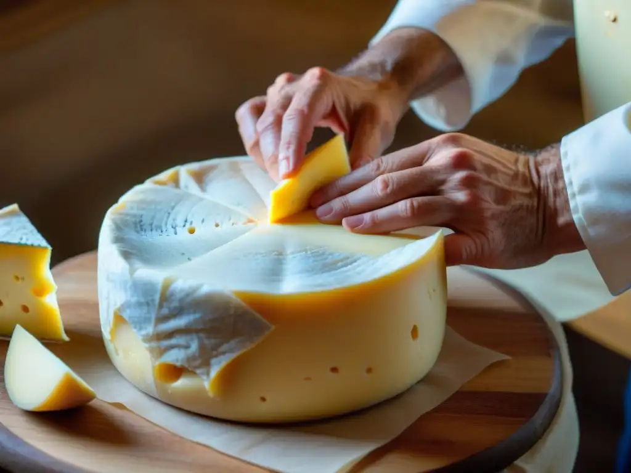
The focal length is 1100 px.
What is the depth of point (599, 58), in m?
1.029
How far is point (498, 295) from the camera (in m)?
0.953
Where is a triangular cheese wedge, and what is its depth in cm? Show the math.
Position in the image: (41, 377)
Opposite edges: (8, 350), (78, 406)
Apparent size = sqrt((78 - 8)^2 + (406 - 350)^2) = 90 px
True size: about 6.3 cm
Distance from the camera = focal length * true size / apparent size = 1100 * 6.3 / 90 = 77.0 cm
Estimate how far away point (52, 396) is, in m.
0.759
